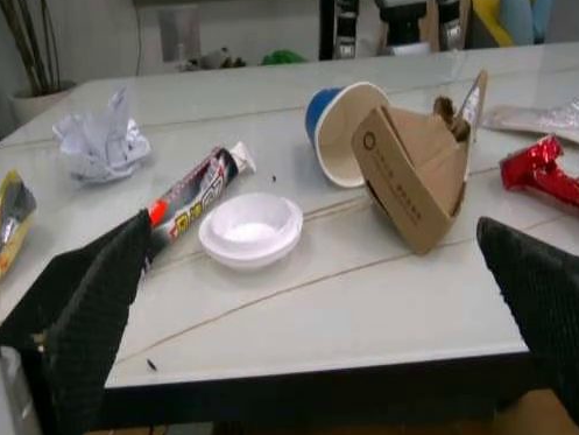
Query: How far back from the lens is the spot at pixel (x=331, y=127)?
A: 413 mm
B: 230 mm
C: 128 mm
Result: A
Query: I'm wondering how far the box at (x=416, y=176) is from the spot at pixel (x=519, y=125).
A: 310 mm
B: 165 mm
Result: A
Query: The box at (x=416, y=176) is how far from the camera?
A: 152 mm
B: 312 mm
C: 74 mm
Result: B
Query: Give the depth of the spot at pixel (x=4, y=2) relative to the camera.
A: 3006 mm
B: 926 mm
C: 2030 mm
D: 1371 mm
Result: C
Query: Next, the distance between the spot at pixel (x=331, y=127) and the spot at pixel (x=83, y=123).
A: 143 mm
B: 283 mm
Result: B
Query: Please give distance of the spot at pixel (x=463, y=84) from the spot at pixel (x=4, y=2).
A: 4418 mm
B: 7994 mm
C: 14466 mm
D: 2441 mm
Result: D
